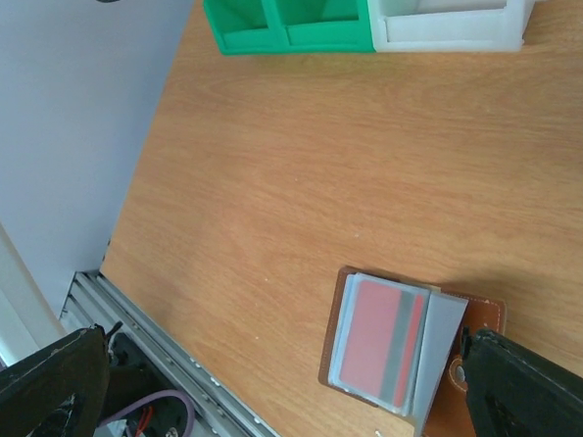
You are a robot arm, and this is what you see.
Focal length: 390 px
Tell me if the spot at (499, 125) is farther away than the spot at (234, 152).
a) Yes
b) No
b)
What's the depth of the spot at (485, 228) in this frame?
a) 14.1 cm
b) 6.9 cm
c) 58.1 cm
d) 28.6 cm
d)
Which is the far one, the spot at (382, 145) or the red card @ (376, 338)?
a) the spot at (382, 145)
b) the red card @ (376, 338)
a)
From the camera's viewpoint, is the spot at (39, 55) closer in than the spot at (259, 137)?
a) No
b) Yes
a)
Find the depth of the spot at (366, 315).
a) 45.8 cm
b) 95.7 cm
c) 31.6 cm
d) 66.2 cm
c)
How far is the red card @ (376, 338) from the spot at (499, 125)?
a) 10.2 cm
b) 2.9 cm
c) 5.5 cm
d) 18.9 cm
d)
